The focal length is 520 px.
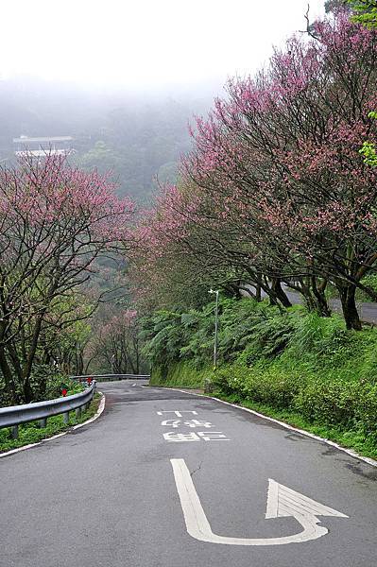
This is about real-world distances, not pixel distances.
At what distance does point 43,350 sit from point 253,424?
14.6 meters

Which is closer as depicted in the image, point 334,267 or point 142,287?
point 334,267

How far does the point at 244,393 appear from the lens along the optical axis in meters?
19.4

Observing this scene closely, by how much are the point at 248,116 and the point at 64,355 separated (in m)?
33.5

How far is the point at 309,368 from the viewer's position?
707 inches

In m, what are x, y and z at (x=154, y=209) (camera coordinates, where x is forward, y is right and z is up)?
(31.11, -2.02, 4.41)

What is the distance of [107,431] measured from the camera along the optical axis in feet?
38.8

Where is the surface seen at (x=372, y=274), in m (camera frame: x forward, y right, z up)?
(30.95, 10.91, 0.53)

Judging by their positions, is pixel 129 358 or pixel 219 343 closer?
pixel 219 343

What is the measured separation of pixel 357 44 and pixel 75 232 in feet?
30.8

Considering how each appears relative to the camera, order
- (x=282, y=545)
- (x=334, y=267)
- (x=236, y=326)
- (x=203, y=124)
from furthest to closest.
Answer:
1. (x=236, y=326)
2. (x=203, y=124)
3. (x=334, y=267)
4. (x=282, y=545)

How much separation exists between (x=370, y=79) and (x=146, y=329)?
104ft

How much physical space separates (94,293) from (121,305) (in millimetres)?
18768

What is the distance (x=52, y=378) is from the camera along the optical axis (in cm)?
2233

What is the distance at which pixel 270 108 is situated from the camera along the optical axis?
51.6 ft

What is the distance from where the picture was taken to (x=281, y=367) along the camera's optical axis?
68.7ft

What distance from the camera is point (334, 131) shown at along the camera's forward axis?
13852mm

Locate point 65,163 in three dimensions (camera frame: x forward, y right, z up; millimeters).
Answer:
(16328, -3836, 3732)

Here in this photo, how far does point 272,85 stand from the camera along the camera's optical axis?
15.8 meters

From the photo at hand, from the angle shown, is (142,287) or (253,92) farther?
(142,287)

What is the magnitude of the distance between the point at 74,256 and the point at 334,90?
902 centimetres

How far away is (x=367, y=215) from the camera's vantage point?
13.4 metres

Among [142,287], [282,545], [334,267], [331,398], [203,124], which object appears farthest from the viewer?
[142,287]
